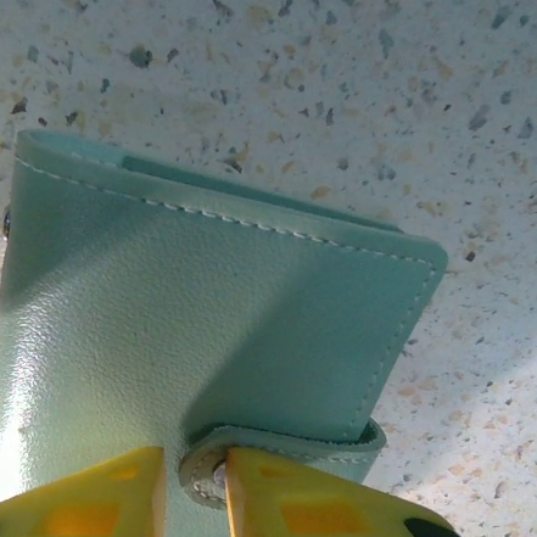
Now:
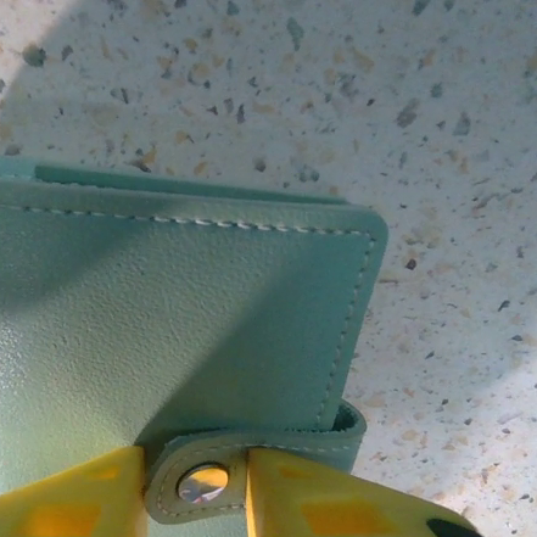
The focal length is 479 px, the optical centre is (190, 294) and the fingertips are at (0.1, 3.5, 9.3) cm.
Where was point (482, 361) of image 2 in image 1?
[526, 345]
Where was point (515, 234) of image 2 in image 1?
out of view
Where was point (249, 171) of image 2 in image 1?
[332, 169]
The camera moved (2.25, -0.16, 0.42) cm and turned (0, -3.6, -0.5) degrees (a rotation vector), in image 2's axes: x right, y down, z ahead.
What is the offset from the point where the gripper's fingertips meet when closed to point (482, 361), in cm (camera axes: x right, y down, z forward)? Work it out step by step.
Same point in image 1: (526, 345)
Lens distortion: small
Without the rotation = (526, 345) rotated by (0, 3.6, 0.5) degrees = (573, 351)
Disparity in x = 573 - 482 = 91 px
Pixels from centre = 573 - 190 = 383 px
Depth = (focal length * move right - pixels from centre * move ahead) / disparity = (479 * 2.25 - 383 * 0.42) / 91 = (1077.75 - 160.86) / 91 = 916.89 / 91 = 10.1 cm
Right of the camera = (x - centre x) * depth / focal length = (482 - 190) * 10.1 / 479 = 6.2 cm
Down from the camera = (y - centre y) * depth / focal length = (361 - 294) * 10.1 / 479 = 1.4 cm
Offset = (right, down, depth) - fingertips = (6.2, 1.4, 10.1) - (0.1, 3.5, 9.3) = (6.1, -2.1, 0.8) cm
If I closed now, would that point be between the fingertips? no
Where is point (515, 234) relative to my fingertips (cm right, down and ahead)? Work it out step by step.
Same point in image 1: out of view, so can't triangulate
Estimated depth: about 8.8 cm
Right of the camera = (x - centre x) * depth / focal length = (515 - 190) * 8.8 / 479 = 6.0 cm
Down from the camera = (y - centre y) * depth / focal length = (234 - 294) * 8.8 / 479 = -1.1 cm
Offset = (right, down, depth) - fingertips = (6.0, -1.1, 8.8) - (0.1, 3.5, 9.3) = (5.9, -4.6, -0.5) cm
If I closed now, would that point be between the fingertips? no
